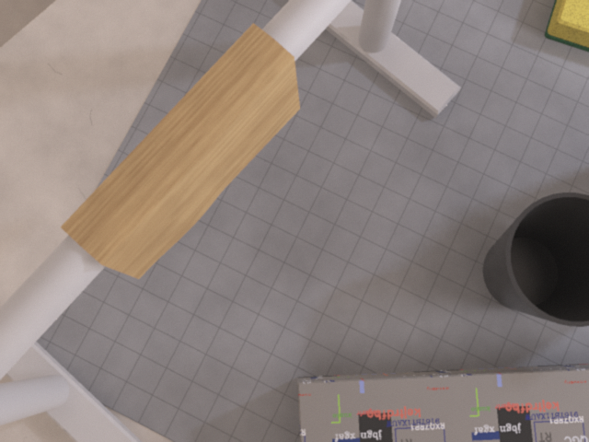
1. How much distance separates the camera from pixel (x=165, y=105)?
0.523 meters.
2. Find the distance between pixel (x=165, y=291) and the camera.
0.497 meters.
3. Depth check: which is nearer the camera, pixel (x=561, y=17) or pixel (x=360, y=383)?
Pixel (x=360, y=383).
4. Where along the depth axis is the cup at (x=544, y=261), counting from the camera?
0.496 meters.
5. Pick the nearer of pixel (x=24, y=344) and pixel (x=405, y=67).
Pixel (x=24, y=344).
